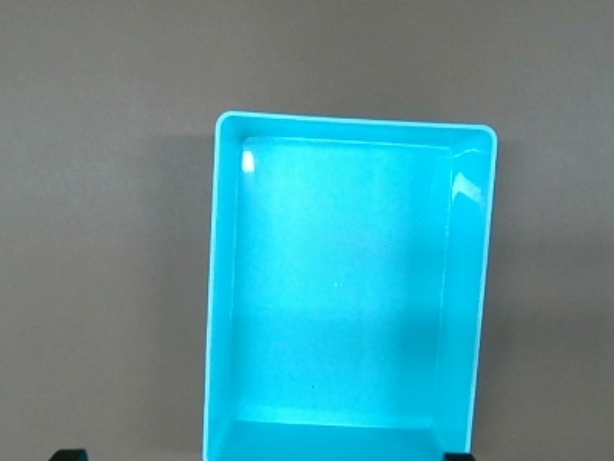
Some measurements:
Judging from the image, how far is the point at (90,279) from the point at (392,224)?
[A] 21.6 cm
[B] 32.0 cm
[B] 32.0 cm
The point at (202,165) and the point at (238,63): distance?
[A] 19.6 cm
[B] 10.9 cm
[B] 10.9 cm
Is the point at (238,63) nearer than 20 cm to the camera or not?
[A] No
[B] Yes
[A] No
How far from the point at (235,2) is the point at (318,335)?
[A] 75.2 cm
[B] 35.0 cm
[B] 35.0 cm
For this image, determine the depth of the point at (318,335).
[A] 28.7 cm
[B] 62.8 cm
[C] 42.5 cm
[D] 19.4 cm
[B] 62.8 cm
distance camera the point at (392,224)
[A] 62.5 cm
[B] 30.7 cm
[A] 62.5 cm
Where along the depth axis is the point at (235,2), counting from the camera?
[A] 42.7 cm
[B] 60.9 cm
[B] 60.9 cm
